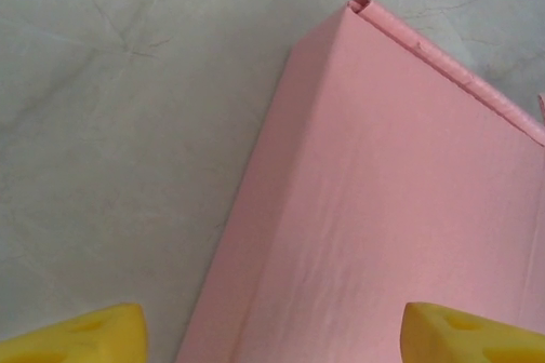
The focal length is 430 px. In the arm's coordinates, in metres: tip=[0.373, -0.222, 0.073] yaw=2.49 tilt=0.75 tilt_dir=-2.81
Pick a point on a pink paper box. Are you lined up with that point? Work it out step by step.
Pink paper box: at (399, 184)
Going straight down, the gripper lands at: (253, 318)
Gap right in the picture ≈ 0.047 m
Gap up in the picture ≈ 0.034 m
Picture right, in the arm's axes = (cos(yaw), sin(yaw)) = (cos(2.49), sin(2.49)) = (-0.795, 0.606)
Picture up, in the arm's axes = (-sin(yaw), cos(yaw)) = (-0.606, -0.795)
Move = gap right · picture right + gap up · picture up = 0.047 · (-0.795, 0.606) + 0.034 · (-0.606, -0.795) = (-0.058, 0.001) m
Goal = tip + move = (0.373, -0.222) + (-0.058, 0.001) = (0.315, -0.221) m
Length of the move = √((-0.058)² + 0.001²) = 0.058 m
Lined up (within 0.02 m)? 0.058 ≥ 0.02, so no
